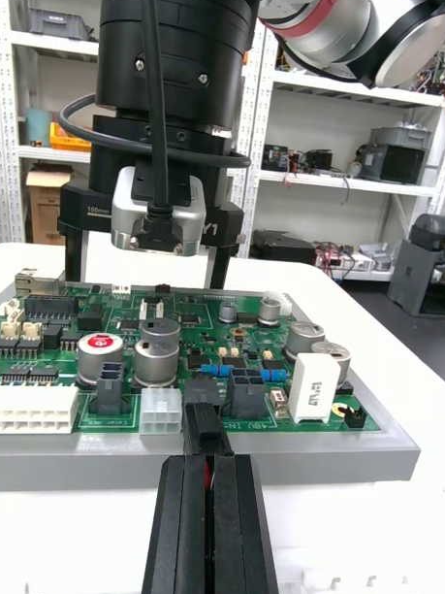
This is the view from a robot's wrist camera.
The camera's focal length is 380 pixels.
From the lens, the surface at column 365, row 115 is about 2.823 m away.
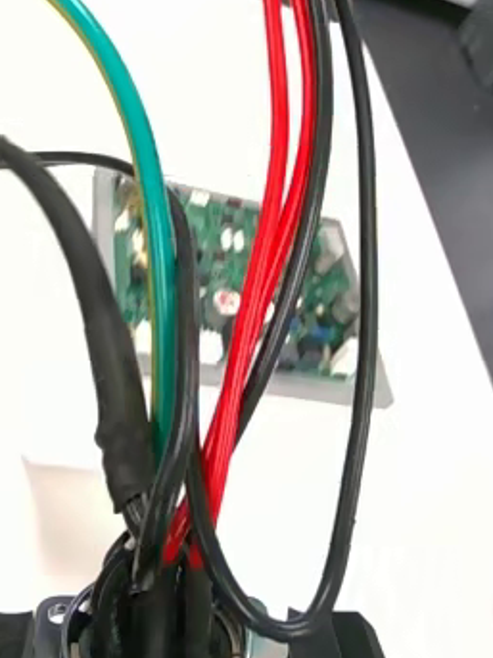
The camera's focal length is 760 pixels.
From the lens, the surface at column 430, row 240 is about 0.915 m away.
